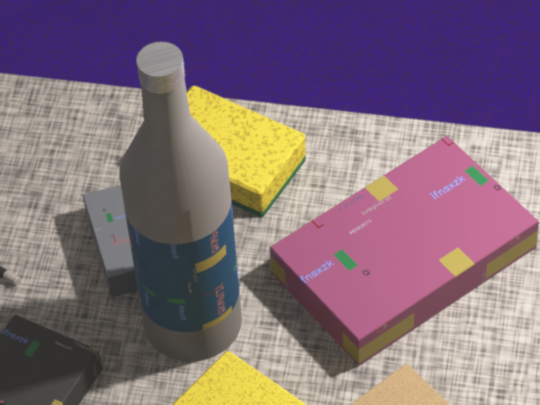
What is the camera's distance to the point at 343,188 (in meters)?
1.60

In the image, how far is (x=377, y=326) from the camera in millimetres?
1471

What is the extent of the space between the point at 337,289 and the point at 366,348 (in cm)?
5.0

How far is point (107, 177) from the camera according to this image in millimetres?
1614

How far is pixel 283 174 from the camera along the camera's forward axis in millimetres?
1581

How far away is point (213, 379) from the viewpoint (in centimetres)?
145.4

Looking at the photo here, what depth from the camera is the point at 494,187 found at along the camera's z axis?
5.073ft

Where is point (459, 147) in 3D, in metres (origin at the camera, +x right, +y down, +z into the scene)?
(0.150, -0.044, 1.573)

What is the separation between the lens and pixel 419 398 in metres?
1.40

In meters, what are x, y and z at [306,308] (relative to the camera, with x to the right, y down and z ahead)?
(0.028, 0.081, 1.522)

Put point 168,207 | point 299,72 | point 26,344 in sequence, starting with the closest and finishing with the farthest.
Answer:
point 168,207
point 26,344
point 299,72

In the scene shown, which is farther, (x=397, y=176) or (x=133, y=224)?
(x=397, y=176)

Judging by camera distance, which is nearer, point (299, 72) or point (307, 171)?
point (307, 171)

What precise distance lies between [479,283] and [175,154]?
31.4 cm

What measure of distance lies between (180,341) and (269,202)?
0.520 feet

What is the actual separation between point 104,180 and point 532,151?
0.35 m

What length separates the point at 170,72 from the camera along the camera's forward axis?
1.28 m
